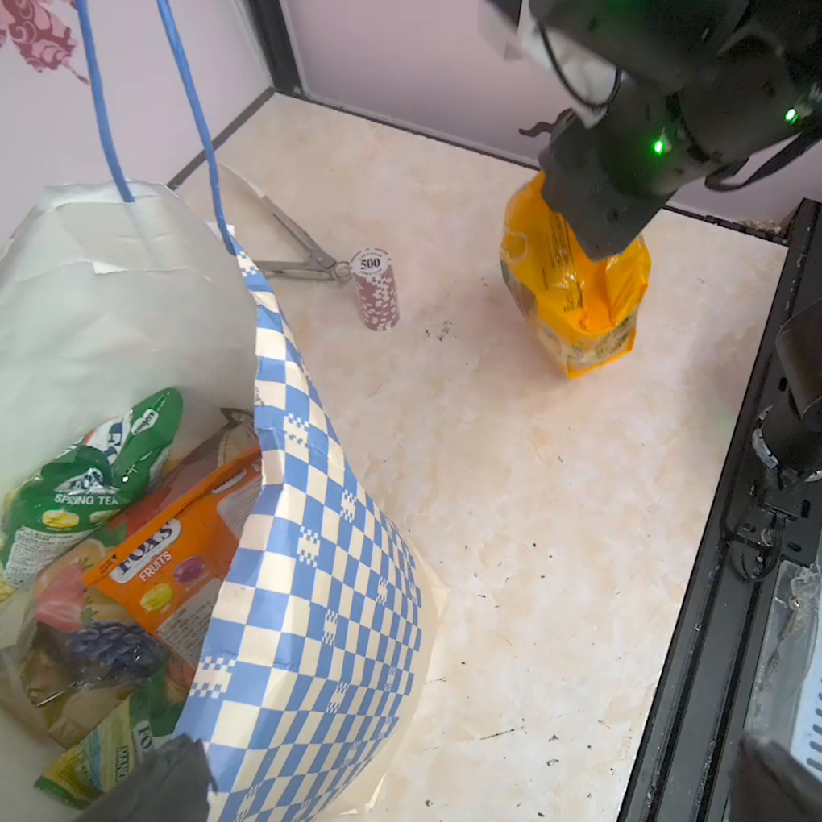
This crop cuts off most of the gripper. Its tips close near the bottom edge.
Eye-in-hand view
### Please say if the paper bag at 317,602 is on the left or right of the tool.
left

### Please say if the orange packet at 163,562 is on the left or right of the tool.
left

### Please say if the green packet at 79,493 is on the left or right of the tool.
left

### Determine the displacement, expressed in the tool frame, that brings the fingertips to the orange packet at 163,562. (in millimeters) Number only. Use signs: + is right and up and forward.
[-162, -92, 181]

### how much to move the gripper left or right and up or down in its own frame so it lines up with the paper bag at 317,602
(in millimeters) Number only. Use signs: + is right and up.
[-53, -47]

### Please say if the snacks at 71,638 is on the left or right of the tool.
left

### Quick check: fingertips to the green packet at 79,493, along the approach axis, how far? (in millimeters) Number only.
221

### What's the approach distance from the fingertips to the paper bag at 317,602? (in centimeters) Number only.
9.6

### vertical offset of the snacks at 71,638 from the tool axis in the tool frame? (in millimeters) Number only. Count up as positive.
-137

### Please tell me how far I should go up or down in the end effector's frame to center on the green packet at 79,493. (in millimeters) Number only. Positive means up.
-74

